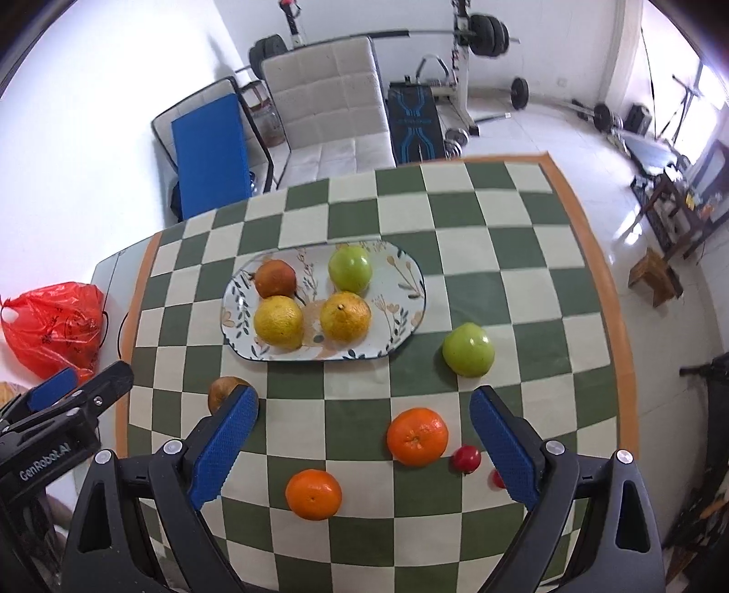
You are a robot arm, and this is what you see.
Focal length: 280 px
(1) quick q: pixel (319,116) farther from cam than pixel (122,348)?
Solution: Yes
(2) Locate the oval floral plate with one point.
Solution: (405,283)
(3) Tell me the distance from the camera to pixel (432,538). I need it in cm. Leave out the unit.
Solution: 23.9
(4) Point to a green apple, then give the depth in cm.
Solution: (468,350), 27.3cm
